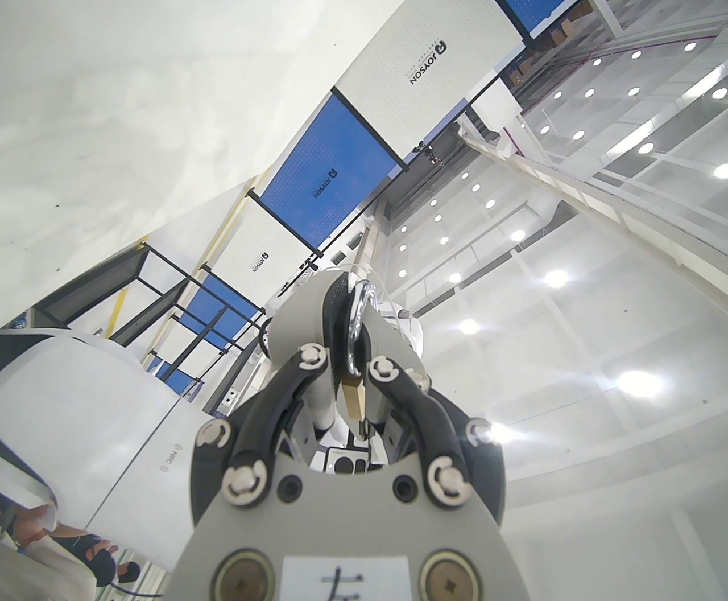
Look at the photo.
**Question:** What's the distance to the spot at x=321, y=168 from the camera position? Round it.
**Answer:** Roughly 3.1 metres from the viewpoint.

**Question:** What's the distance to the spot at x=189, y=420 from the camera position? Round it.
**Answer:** Roughly 0.4 metres from the viewpoint.

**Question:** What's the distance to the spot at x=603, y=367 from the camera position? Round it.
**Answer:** Roughly 6.5 metres from the viewpoint.

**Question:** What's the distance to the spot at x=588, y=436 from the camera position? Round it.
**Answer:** Roughly 6.1 metres from the viewpoint.

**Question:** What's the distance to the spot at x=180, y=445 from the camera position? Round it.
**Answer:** Roughly 0.4 metres from the viewpoint.

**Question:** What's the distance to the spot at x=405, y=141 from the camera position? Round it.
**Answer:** Roughly 2.8 metres from the viewpoint.

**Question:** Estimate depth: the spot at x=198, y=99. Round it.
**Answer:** Approximately 0.2 metres.

